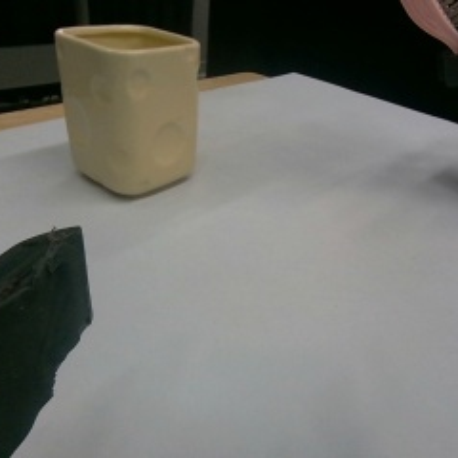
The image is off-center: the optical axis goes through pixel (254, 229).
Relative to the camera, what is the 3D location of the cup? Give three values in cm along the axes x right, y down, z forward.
(-7.9, -10.5, 26.2)

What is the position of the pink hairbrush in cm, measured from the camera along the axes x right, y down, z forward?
(14.5, -15.6, 30.5)

